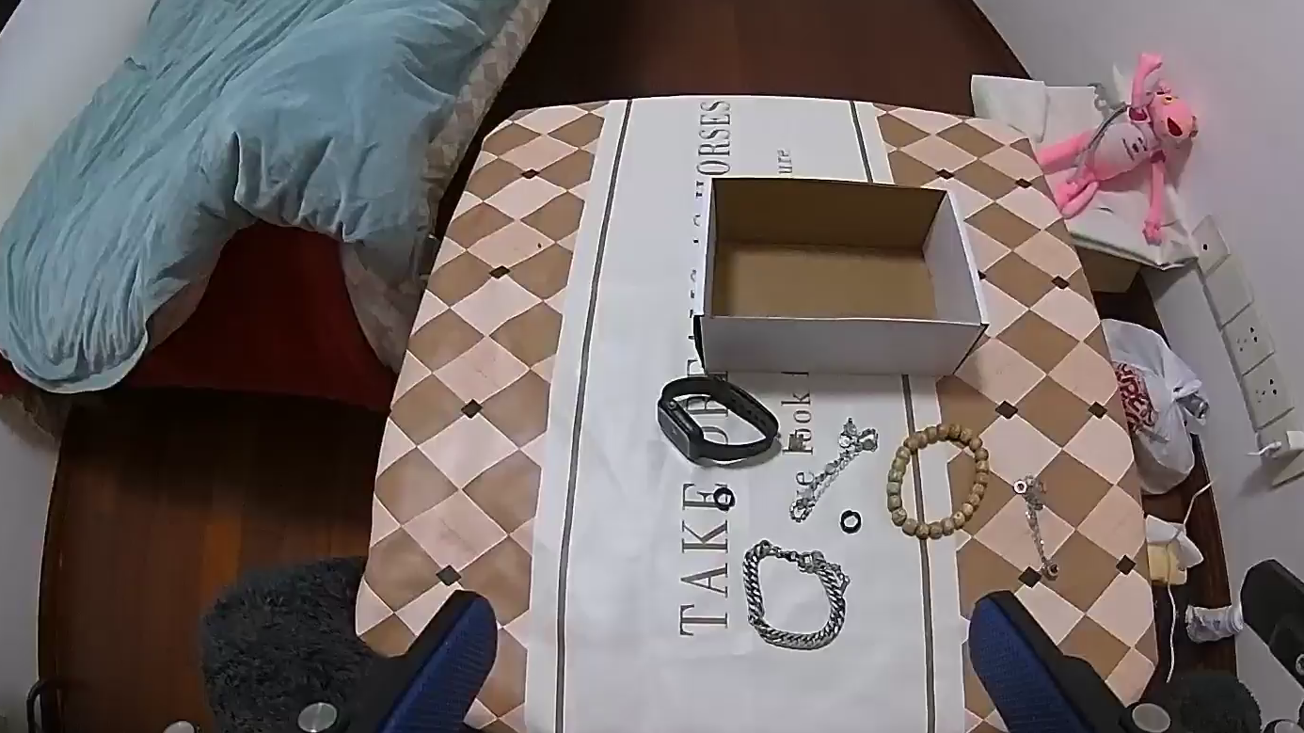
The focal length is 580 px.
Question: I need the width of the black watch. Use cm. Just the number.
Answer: 7.5

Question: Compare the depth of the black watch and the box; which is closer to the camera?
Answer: black watch

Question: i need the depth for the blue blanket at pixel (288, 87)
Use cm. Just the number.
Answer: 34.9

